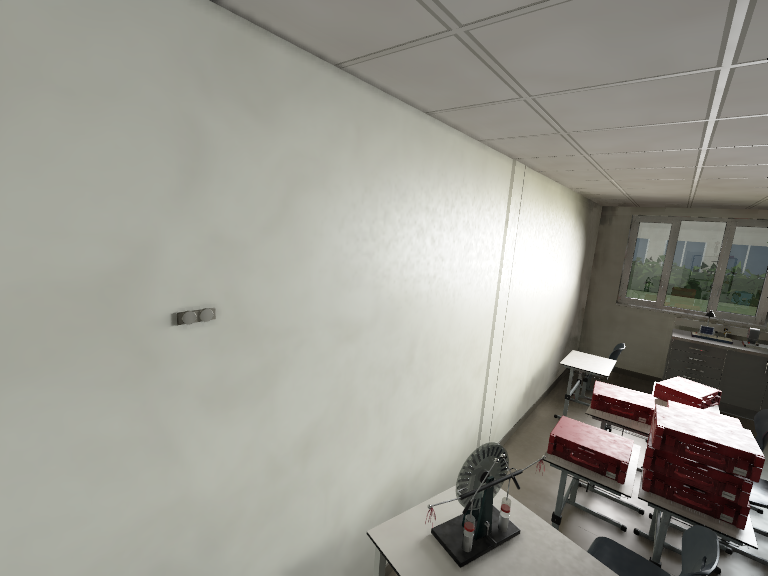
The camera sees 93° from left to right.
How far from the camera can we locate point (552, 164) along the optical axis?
2.85 m

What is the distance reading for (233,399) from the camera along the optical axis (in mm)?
1220

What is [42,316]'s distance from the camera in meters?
0.81

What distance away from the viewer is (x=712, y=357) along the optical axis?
4.83 m

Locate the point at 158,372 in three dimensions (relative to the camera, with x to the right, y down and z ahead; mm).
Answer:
(-634, 238, 1021)

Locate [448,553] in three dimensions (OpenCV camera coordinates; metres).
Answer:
(0.280, 1.151, 1.573)

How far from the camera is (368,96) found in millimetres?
1476

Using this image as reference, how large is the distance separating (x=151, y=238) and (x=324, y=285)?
637 millimetres

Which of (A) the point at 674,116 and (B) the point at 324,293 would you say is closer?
(B) the point at 324,293

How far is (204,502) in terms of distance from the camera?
119.9cm

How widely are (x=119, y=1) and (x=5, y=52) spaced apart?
0.26 meters

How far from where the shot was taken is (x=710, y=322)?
5.25 m

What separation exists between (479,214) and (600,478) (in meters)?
1.83

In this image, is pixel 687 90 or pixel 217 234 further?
pixel 687 90

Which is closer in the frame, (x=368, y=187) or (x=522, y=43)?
(x=522, y=43)

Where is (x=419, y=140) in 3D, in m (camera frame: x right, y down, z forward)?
(0.175, -0.728, 1.792)

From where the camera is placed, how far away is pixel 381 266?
1.72 m

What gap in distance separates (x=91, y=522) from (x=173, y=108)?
1.10m

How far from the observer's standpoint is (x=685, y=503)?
6.779ft

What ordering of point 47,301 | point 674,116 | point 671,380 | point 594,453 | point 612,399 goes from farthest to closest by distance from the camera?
point 671,380 → point 612,399 → point 594,453 → point 674,116 → point 47,301

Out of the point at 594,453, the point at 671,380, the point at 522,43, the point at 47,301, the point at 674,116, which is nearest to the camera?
the point at 47,301

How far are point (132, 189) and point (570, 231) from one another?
15.413 feet

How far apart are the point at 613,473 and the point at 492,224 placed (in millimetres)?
1768
